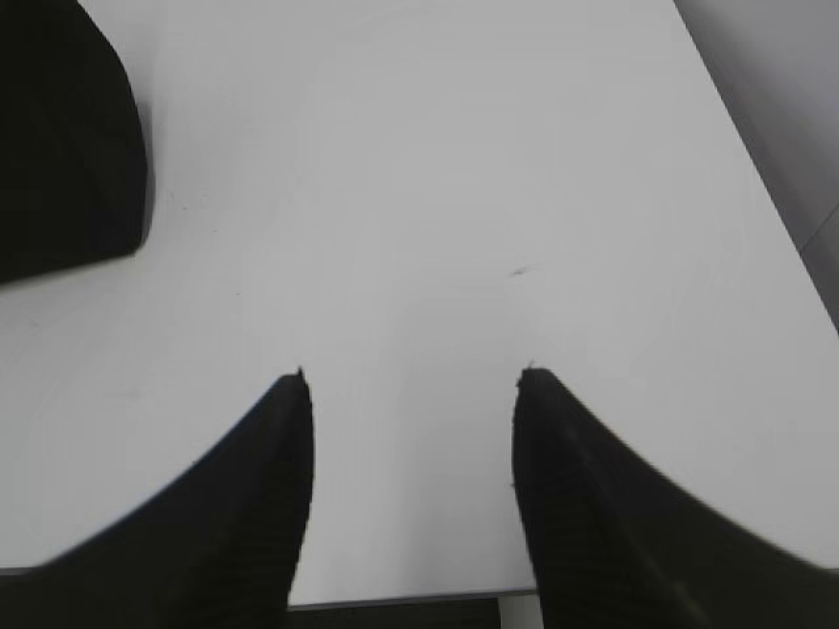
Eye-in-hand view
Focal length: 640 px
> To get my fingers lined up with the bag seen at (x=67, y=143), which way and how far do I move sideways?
17.5 centimetres left.
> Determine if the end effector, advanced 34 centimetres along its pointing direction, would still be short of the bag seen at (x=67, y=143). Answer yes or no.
No.
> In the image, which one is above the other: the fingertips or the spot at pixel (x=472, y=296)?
The spot at pixel (x=472, y=296).
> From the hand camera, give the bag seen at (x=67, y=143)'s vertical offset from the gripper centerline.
0.4 centimetres up.
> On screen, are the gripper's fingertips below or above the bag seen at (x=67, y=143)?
Below.
